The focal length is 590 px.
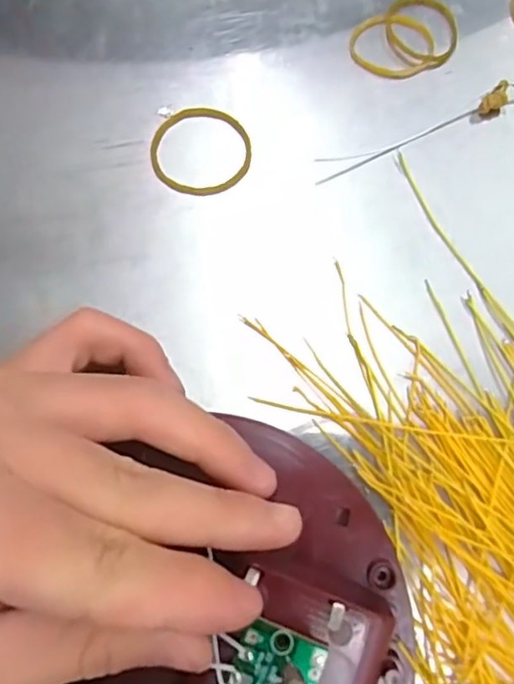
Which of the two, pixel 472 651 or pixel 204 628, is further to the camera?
pixel 472 651

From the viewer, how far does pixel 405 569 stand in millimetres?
178

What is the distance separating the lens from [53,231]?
0.681 feet

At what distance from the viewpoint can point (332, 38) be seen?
258mm

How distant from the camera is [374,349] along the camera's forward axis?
19.5cm

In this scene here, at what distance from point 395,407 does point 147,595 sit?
93 millimetres

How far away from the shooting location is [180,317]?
199 millimetres

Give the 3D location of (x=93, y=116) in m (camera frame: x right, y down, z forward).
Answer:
(-0.072, -0.099, 0.259)

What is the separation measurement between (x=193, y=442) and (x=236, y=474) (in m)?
0.015

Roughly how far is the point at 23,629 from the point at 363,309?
0.127 meters

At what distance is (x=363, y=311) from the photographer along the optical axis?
0.649 ft

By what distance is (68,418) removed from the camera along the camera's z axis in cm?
15.4

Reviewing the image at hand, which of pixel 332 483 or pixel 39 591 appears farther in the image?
pixel 332 483

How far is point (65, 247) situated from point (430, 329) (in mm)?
126

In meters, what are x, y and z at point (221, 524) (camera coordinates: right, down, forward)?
(-0.008, 0.044, 0.150)

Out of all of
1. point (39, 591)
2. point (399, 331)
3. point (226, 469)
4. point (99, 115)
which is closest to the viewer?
point (39, 591)

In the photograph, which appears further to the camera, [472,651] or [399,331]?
[399,331]

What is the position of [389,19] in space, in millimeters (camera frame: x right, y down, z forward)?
(52, -127, 222)

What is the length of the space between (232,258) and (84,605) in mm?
114

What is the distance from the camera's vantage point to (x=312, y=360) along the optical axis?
0.194 metres

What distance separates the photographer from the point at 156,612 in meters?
0.135

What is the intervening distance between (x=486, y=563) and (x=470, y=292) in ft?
0.275

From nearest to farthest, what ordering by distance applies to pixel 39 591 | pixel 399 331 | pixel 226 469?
pixel 39 591 → pixel 226 469 → pixel 399 331
